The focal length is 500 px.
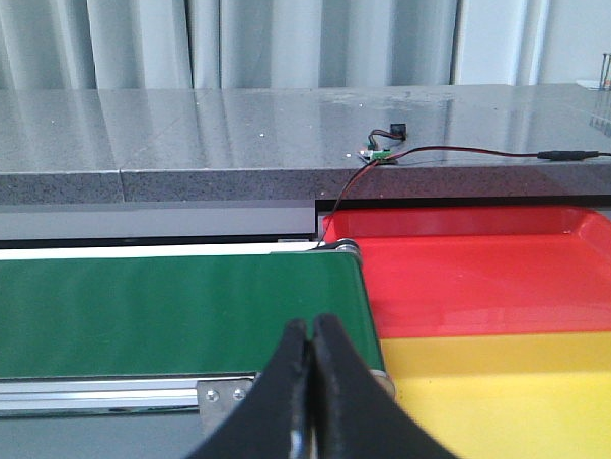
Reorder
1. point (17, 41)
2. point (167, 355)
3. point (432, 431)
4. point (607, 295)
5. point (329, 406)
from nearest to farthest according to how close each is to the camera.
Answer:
point (329, 406), point (167, 355), point (432, 431), point (607, 295), point (17, 41)

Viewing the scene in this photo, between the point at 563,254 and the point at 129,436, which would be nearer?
the point at 129,436

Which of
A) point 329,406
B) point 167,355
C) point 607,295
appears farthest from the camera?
point 607,295

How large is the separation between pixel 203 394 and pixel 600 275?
0.44 m

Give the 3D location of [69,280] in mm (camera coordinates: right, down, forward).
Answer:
(-184, 39, 392)

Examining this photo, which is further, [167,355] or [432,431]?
[432,431]

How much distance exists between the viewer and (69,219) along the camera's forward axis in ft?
1.97

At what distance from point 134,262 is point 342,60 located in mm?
892

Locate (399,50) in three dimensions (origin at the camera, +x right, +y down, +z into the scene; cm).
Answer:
(21.7, -41.4, 114.8)

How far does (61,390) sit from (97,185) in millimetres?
325

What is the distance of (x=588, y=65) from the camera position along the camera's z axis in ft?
3.63

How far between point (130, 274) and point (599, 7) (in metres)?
1.13

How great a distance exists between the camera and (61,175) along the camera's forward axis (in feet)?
1.85

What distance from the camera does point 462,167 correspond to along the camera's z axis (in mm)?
564

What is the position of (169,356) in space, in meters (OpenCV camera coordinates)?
(-0.084, 0.078, 0.311)

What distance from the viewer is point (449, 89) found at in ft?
3.48

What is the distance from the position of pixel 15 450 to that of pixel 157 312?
11.7 cm

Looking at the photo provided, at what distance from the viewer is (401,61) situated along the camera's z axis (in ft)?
3.80

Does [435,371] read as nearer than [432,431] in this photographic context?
No

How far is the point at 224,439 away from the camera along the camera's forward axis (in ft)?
0.23

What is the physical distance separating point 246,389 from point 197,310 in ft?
0.27

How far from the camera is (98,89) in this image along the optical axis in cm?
106.2

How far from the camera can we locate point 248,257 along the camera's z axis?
0.42 meters
